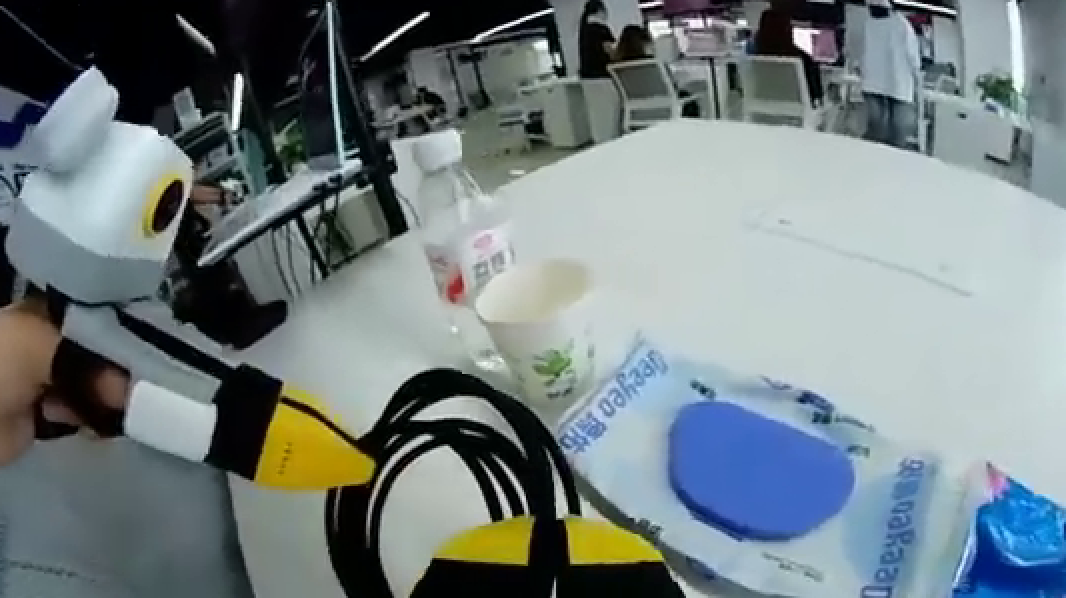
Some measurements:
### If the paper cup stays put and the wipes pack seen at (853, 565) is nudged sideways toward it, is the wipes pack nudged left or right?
left

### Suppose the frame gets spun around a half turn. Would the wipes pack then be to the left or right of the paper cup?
left

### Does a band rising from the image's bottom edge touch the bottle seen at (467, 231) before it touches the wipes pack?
no

